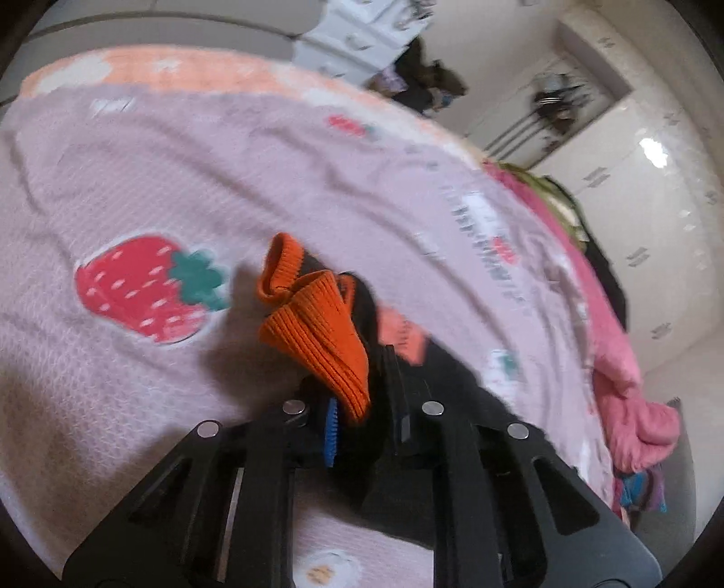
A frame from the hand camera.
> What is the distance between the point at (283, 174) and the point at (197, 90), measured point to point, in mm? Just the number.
146
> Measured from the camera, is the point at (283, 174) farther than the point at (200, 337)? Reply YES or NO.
YES
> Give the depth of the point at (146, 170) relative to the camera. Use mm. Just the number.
119
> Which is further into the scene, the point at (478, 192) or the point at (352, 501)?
point at (478, 192)
